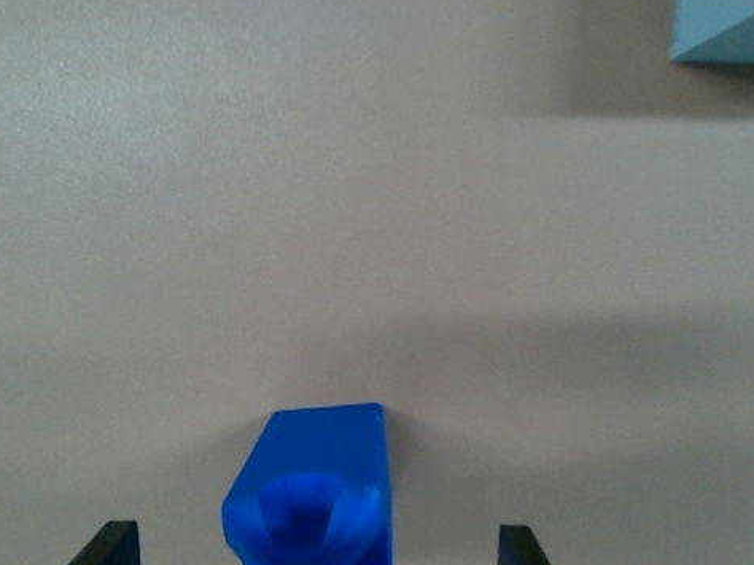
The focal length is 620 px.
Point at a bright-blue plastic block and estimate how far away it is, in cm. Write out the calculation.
Location: (306, 506)
Opposite edges: (225, 529), (390, 519)
Span in the image = √((390 - 225)² + (529 - 519)²) = 165 px
Real span ≈ 4.6 cm
Distance from the camera = focal length · real span / span in the image = 620 · 4.6 / 165 = 17.3 cm
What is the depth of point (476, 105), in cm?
22.5
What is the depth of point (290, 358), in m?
0.241
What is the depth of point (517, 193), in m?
0.230
